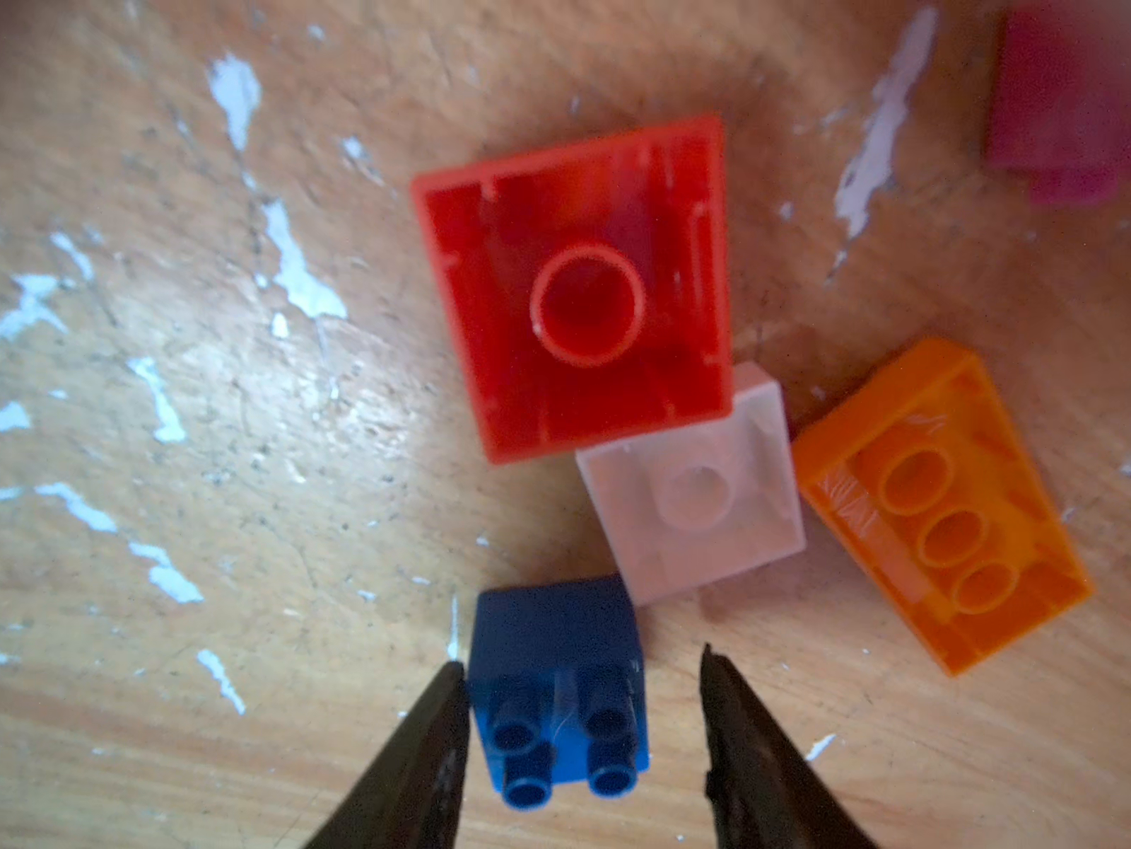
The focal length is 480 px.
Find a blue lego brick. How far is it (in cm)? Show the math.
Location: (555, 661)
Opposite edges: (472, 704), (643, 683)
Apparent span = sqrt((643 - 472)^2 + (704 - 683)^2) = 172 px
Real span: about 3.1 cm
Distance from the camera = focal length * real span / apparent span = 480 * 3.1 / 172 = 8.7 cm
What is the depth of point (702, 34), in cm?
6.4
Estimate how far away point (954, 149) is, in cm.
7.3
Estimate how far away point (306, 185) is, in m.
0.068
